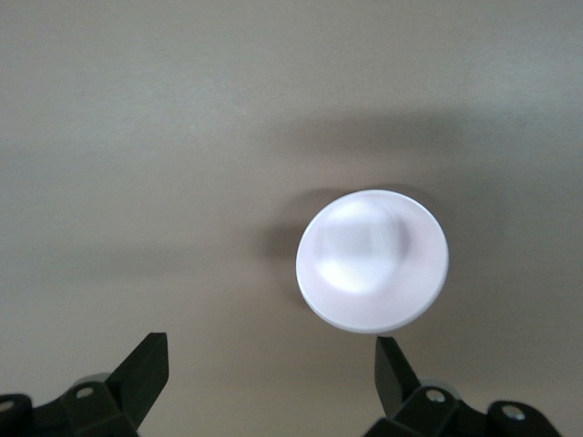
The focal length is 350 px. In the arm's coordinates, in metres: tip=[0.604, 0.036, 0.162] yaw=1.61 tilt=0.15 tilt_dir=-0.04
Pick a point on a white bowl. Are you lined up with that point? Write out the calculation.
White bowl: at (371, 261)
Spot straight below the gripper: (284, 250)
Gap right in the picture ≈ 0.078 m
Gap up in the picture ≈ -0.011 m
Picture right, in the arm's axes = (cos(yaw), sin(yaw)) = (cos(1.61), sin(1.61)) = (-0.039, 0.999)
Picture up, in the arm's axes = (-sin(yaw), cos(yaw)) = (-0.999, -0.039)
Move = gap right * picture right + gap up * picture up = 0.078 * (-0.039, 0.999) + (-0.011) * (-0.999, -0.039) = (0.008, 0.078) m
New position = tip + move = (0.604, 0.036) + (0.008, 0.078) = (0.612, 0.114) m
Length of the move = sqrt(0.008^2 + 0.078^2) = 0.078 m
Lined up (within 0.02 m)? 0.078 >= 0.02, so no
